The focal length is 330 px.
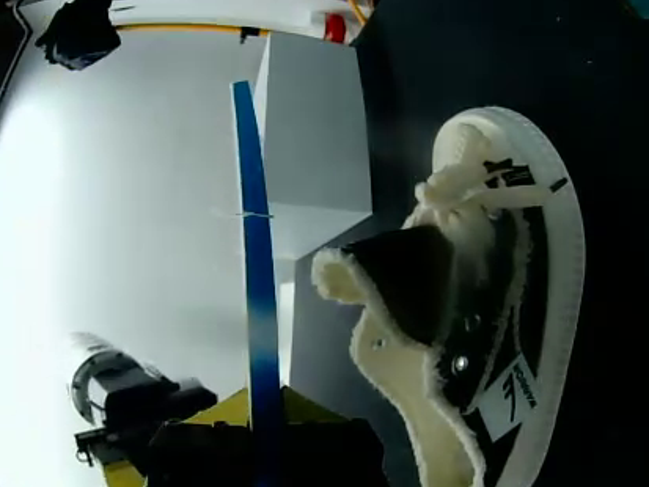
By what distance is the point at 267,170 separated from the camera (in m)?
0.384

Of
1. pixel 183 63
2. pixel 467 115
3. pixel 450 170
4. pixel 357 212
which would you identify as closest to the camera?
pixel 450 170

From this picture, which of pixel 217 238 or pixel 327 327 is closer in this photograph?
pixel 327 327

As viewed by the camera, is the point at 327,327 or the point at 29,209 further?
the point at 29,209

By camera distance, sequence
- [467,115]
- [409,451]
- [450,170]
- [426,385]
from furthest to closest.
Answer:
[409,451]
[467,115]
[450,170]
[426,385]

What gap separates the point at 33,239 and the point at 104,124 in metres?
0.756

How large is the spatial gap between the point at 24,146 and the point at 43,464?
1963 mm

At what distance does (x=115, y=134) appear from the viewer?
148.9cm

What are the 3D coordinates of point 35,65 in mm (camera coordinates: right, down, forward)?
(-1851, -1305, 1354)

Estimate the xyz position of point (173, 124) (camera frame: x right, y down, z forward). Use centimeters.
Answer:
(-79.1, -66.6, 159.6)

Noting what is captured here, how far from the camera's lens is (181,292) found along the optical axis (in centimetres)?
150.5

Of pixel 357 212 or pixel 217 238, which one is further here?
pixel 217 238

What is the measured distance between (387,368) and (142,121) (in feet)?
6.095

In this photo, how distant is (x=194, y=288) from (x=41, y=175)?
1132mm

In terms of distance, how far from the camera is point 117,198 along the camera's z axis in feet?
4.783

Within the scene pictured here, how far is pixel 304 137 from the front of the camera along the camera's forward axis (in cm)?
40.8

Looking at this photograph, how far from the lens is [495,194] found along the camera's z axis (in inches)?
5.53

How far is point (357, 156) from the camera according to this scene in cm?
42.9

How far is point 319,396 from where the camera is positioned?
1.766ft

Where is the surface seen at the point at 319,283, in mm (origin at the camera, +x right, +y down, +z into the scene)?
(-2, 20, 168)

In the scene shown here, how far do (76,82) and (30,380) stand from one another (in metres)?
1.819

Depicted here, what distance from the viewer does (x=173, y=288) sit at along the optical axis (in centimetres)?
149.6

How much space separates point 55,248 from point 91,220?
26.4cm
